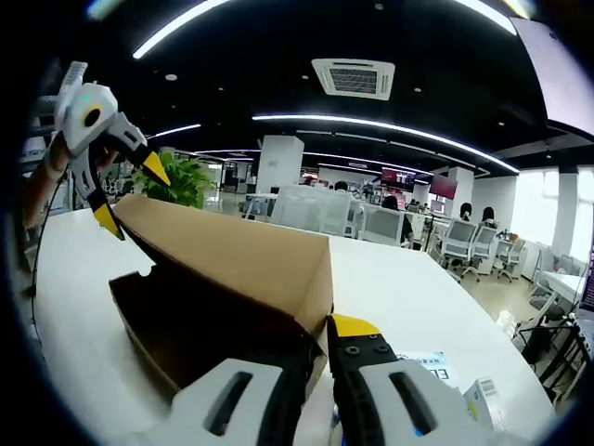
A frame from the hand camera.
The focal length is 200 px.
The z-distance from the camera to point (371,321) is 14 inches.
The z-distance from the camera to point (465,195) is 175 inches.
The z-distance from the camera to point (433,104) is 84 inches.
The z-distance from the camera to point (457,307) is 16 inches.
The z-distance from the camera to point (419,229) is 155 inches.
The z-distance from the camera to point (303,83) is 94 inches.
